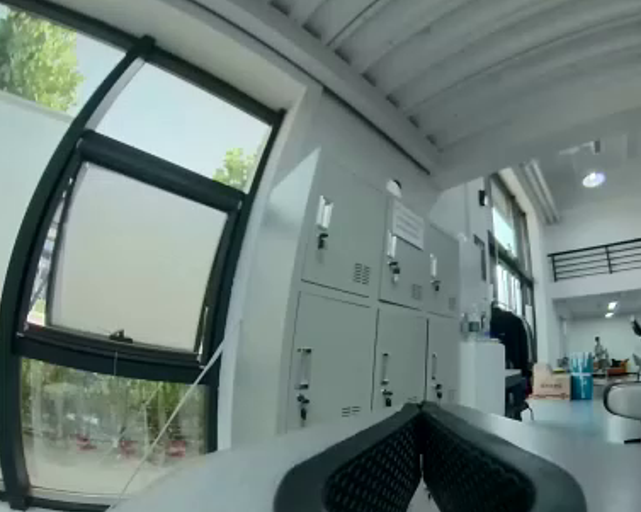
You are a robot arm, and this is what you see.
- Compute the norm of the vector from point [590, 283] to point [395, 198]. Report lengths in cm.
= 634.4
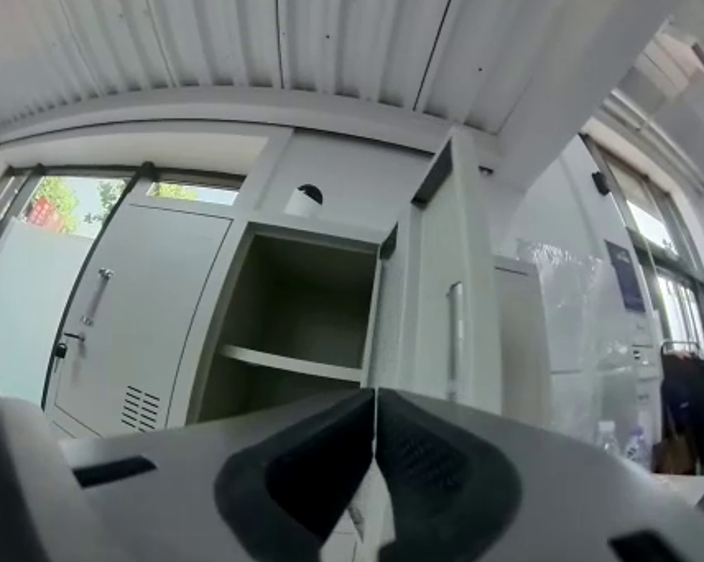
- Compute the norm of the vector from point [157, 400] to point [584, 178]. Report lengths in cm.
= 243.9
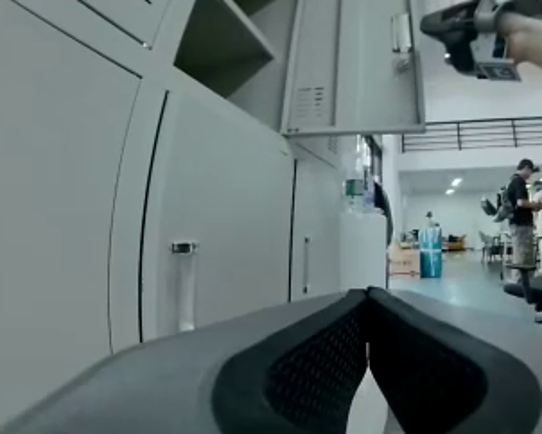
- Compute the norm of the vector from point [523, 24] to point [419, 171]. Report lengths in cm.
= 603.5
